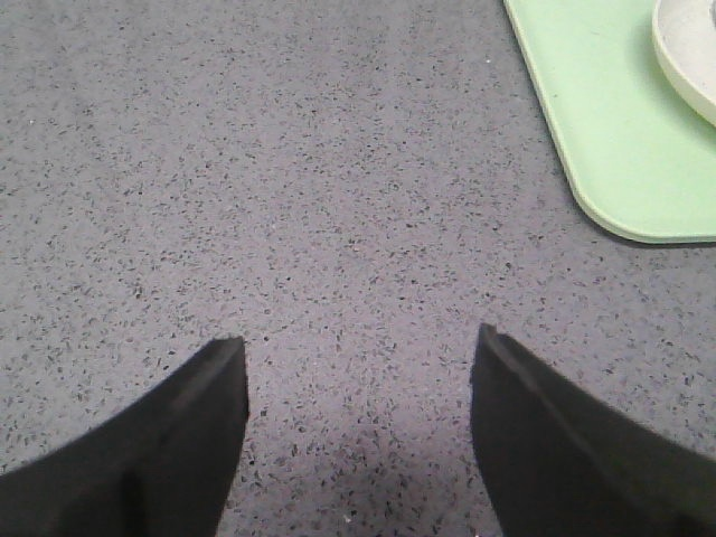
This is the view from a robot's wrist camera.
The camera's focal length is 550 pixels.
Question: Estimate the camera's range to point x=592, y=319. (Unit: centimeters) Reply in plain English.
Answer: Along the camera's viewing axis, point x=592, y=319 is 25.7 cm out.

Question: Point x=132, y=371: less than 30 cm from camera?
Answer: yep

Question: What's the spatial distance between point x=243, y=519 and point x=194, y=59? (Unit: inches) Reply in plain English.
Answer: The vector from point x=243, y=519 to point x=194, y=59 has a length of 10.9 in.

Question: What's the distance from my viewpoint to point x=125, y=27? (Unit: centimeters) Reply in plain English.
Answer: The camera is separated from point x=125, y=27 by 37.7 cm.

